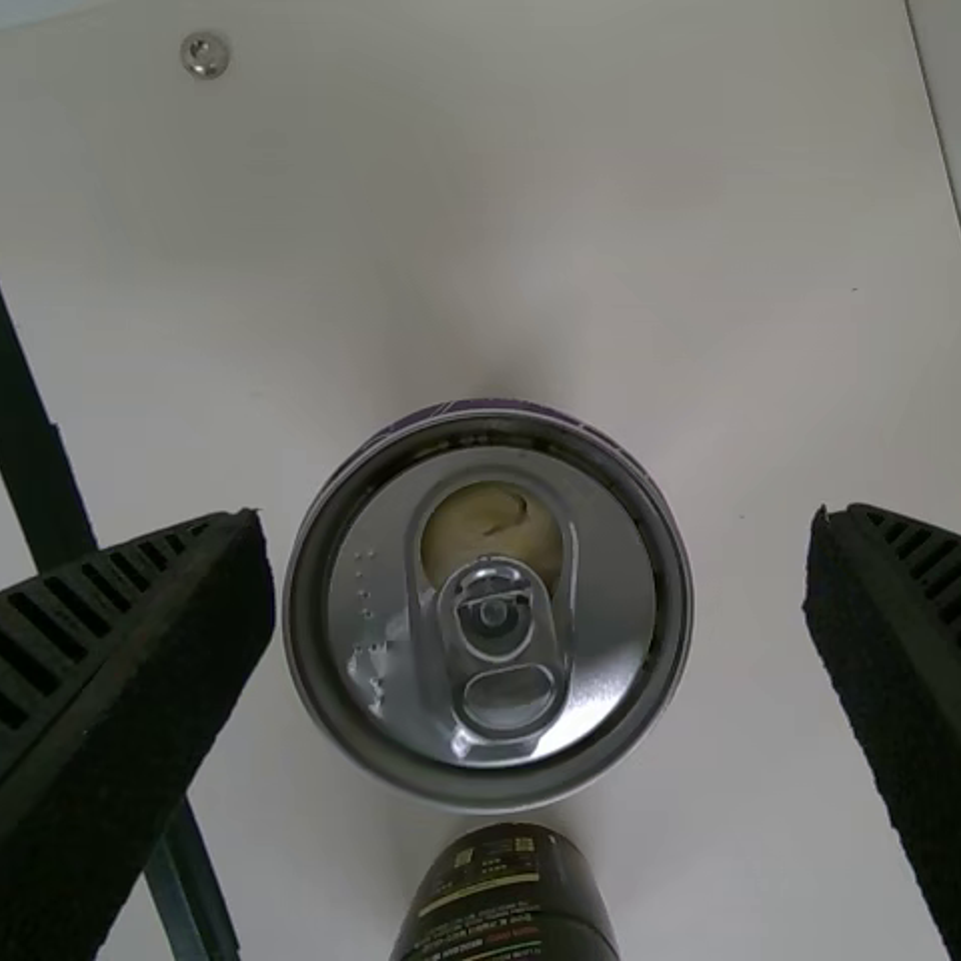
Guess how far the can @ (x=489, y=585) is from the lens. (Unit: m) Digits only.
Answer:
0.104
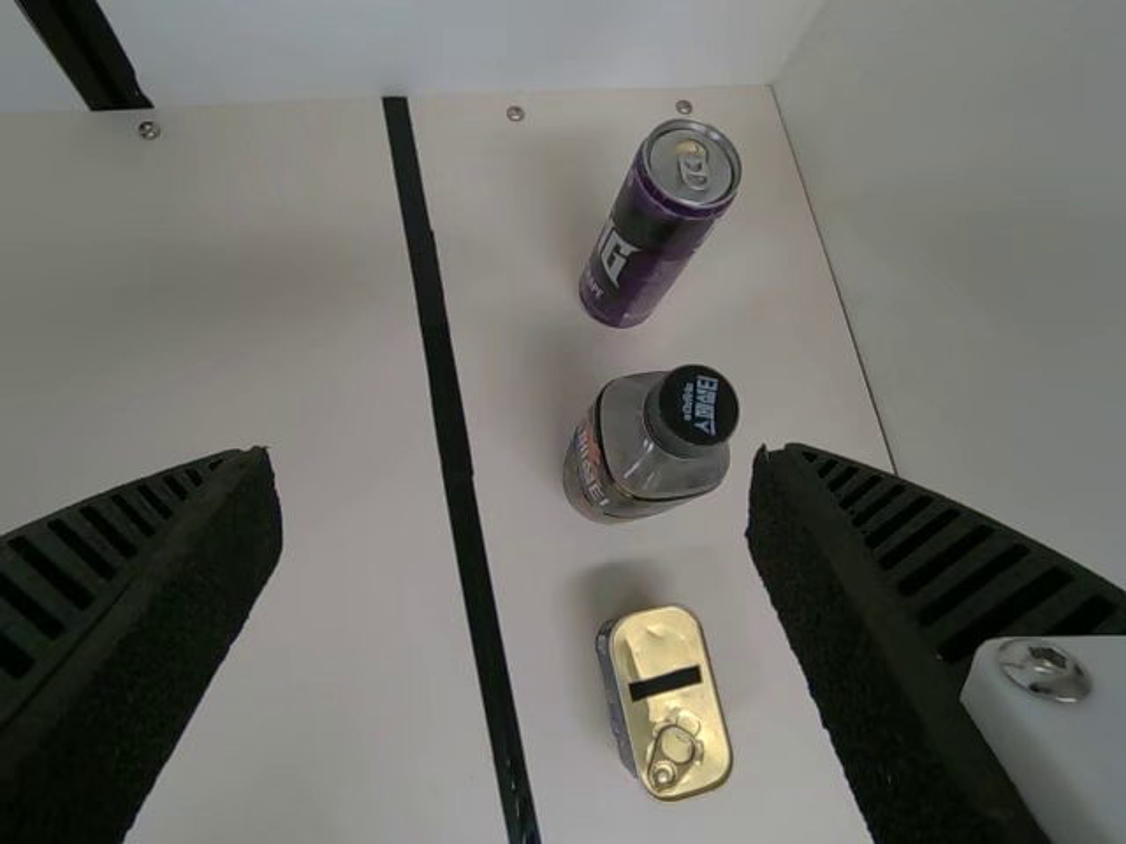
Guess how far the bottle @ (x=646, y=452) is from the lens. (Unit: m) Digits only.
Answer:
0.326
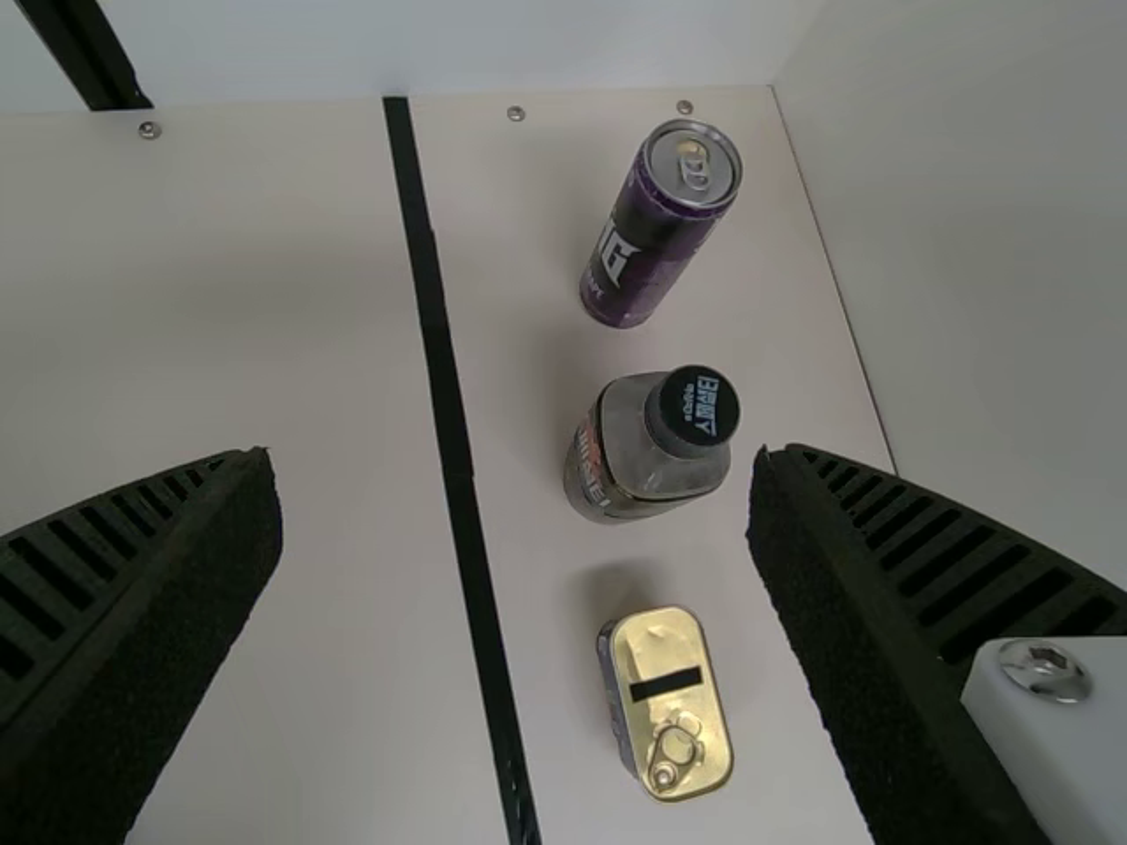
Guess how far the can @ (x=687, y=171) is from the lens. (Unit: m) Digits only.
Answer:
0.358
